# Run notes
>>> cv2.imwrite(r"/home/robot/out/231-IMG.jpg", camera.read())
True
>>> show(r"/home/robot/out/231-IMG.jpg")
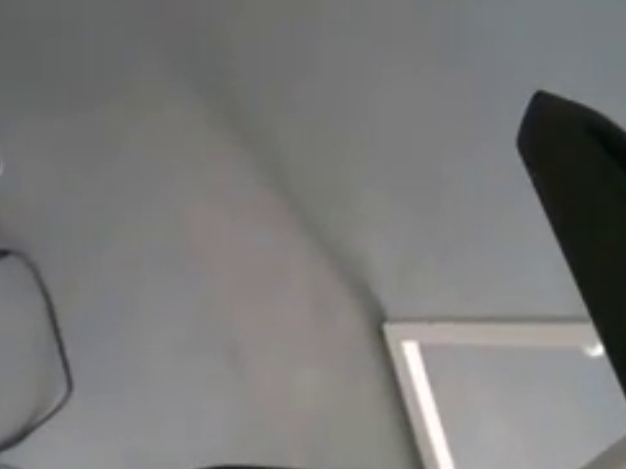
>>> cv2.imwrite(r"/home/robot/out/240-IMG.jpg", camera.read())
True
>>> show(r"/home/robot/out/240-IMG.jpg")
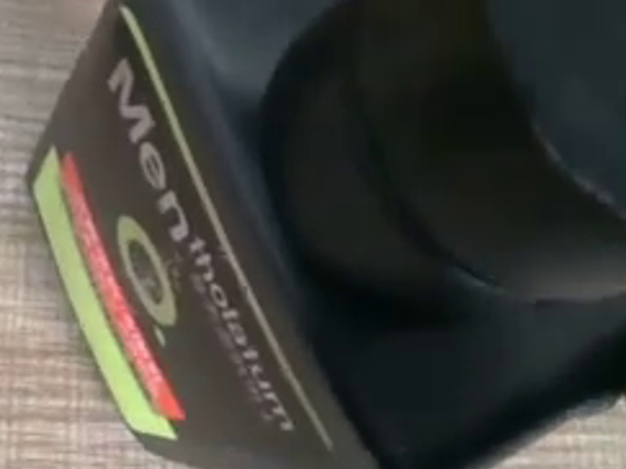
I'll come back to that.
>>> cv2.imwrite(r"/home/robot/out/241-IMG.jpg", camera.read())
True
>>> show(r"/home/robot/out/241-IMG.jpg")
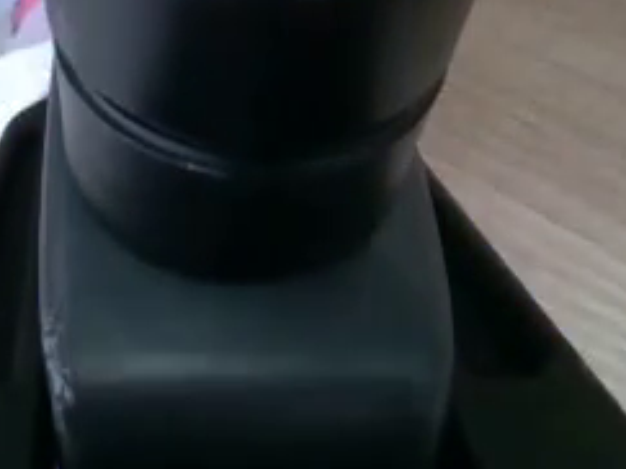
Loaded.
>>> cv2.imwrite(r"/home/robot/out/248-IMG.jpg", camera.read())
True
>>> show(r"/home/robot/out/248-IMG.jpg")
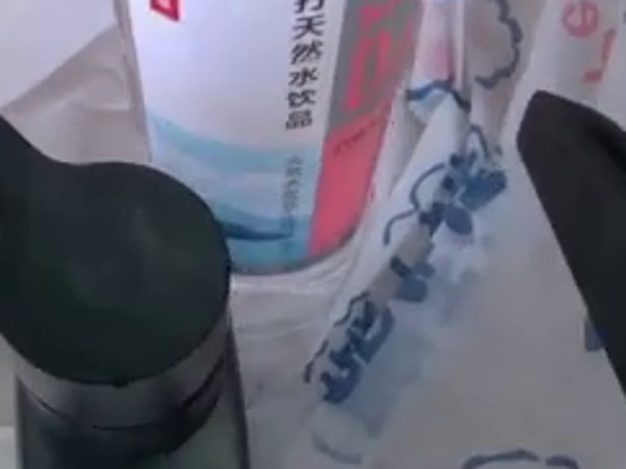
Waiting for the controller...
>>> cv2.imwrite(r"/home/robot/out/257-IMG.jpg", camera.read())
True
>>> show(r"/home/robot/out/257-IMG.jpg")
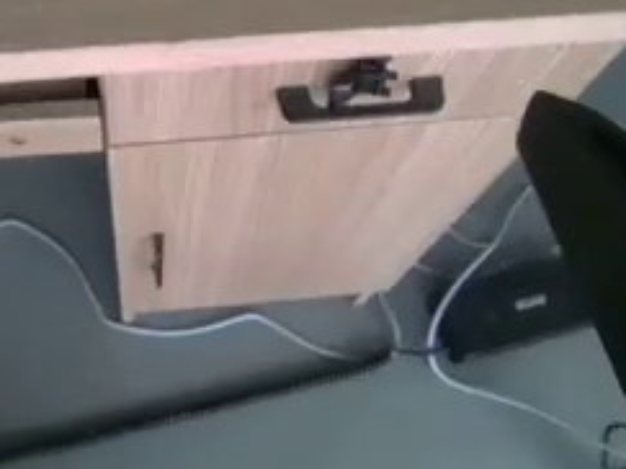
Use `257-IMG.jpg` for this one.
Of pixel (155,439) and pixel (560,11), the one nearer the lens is pixel (560,11).
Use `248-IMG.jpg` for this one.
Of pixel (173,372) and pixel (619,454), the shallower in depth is pixel (173,372).
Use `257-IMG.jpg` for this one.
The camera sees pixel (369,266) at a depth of ninety-two centimetres.
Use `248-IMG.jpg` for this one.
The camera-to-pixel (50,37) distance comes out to twenty-six centimetres.
